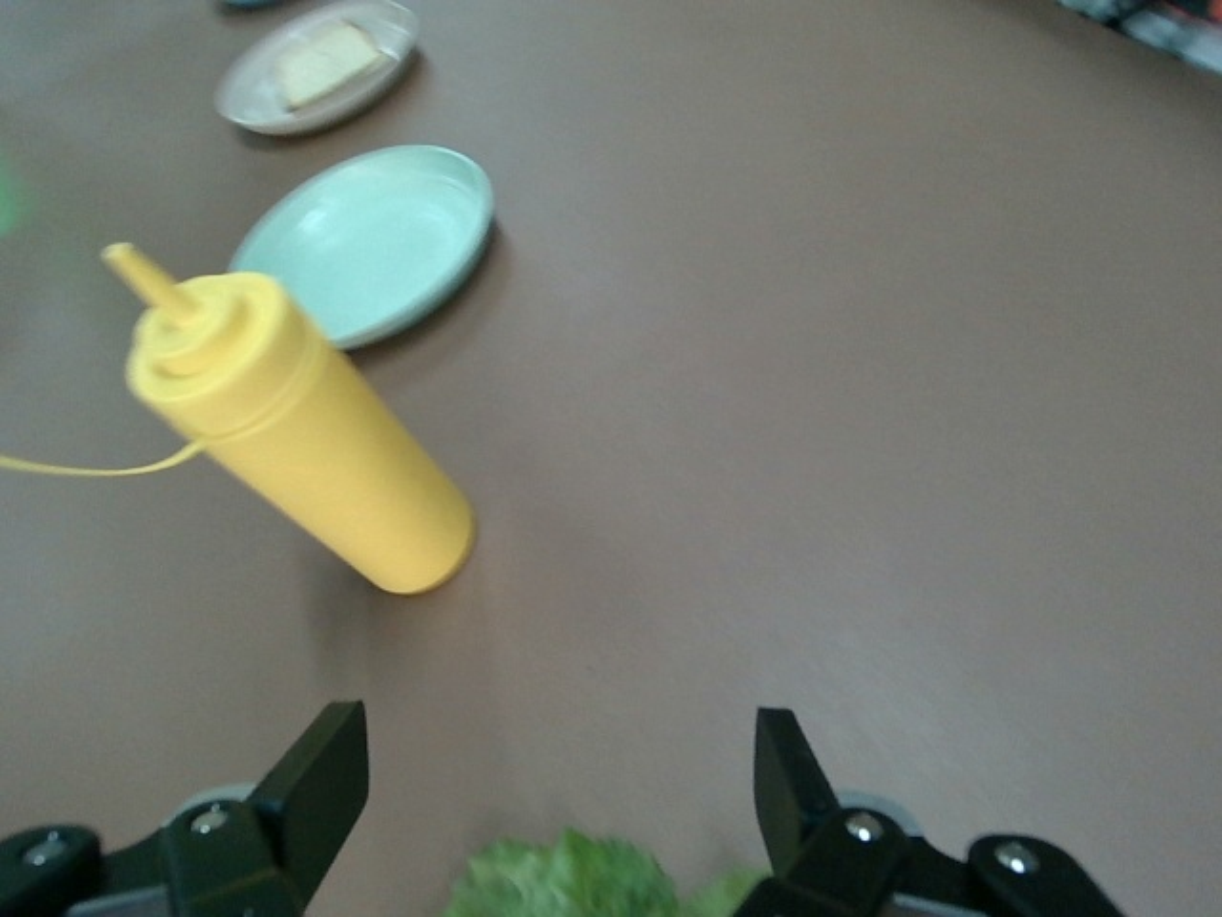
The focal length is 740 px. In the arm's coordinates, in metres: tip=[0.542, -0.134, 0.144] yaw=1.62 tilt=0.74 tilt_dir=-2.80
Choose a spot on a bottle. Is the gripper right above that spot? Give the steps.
Bottle: pixel (226, 362)
Spot straight below the gripper: (688, 823)
Gap right in the image: about -0.118 m
Gap up in the image: about 0.125 m
Image right, in the arm's axes = (cos(yaw), sin(yaw)) = (cos(1.62), sin(1.62)) = (-0.049, 0.999)
Image up, in the arm's axes = (-sin(yaw), cos(yaw)) = (-0.999, -0.049)
Move = gap right * image right + gap up * image up = -0.118 * (-0.049, 0.999) + 0.125 * (-0.999, -0.049) = (-0.119, -0.124) m
Goal = tip + move = (0.542, -0.134) + (-0.119, -0.124) = (0.423, -0.258) m
Length of the move = sqrt((-0.119)^2 + (-0.124)^2) = 0.172 m
Lined up (within 0.02 m)? 0.172 >= 0.02, so no
